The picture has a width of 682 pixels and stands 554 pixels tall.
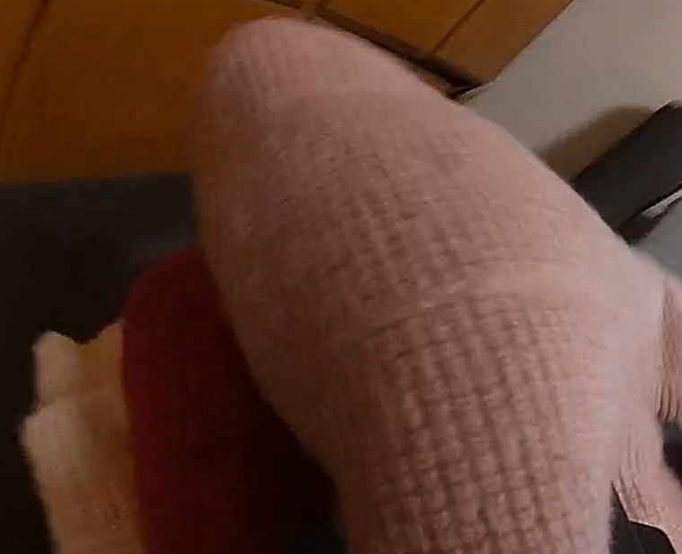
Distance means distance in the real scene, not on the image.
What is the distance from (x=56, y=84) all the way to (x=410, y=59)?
0.68 metres

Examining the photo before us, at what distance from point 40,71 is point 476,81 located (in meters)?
1.05

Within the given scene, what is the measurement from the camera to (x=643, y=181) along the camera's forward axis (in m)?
1.07

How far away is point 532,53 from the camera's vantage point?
1.32 meters

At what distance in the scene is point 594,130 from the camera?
1262 millimetres

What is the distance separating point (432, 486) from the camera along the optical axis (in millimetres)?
76

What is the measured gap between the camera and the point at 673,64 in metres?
1.11

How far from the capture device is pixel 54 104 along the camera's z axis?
56.7cm

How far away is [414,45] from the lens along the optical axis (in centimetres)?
96.7

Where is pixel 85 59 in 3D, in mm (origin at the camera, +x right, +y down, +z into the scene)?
(-303, -244, 548)

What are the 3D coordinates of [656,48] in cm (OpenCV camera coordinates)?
(74.3, -59.7, 113.3)

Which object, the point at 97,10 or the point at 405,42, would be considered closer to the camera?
the point at 97,10

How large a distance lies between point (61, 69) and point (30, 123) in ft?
0.25

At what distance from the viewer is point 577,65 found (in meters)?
1.26

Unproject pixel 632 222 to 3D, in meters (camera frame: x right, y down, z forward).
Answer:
(0.623, -0.128, 1.076)

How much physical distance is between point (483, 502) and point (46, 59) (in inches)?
24.51

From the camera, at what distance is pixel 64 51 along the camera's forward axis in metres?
0.52

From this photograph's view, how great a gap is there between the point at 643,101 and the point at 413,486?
1.40m
